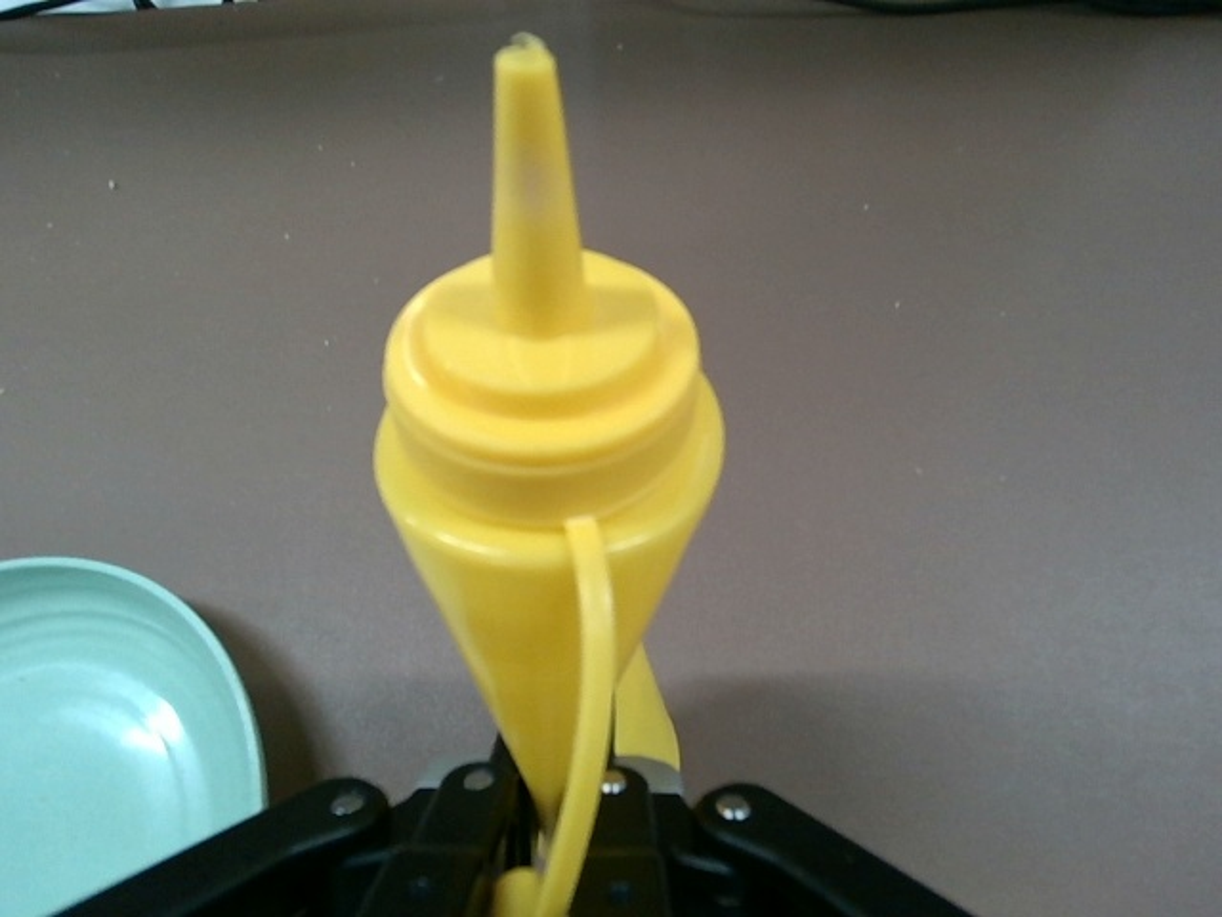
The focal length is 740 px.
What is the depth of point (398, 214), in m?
0.34
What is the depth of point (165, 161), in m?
0.38
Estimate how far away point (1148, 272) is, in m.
0.29
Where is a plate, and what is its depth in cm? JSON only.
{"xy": [128, 736], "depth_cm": 24.1}
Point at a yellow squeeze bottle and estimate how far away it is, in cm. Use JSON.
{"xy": [548, 444], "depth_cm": 9.1}
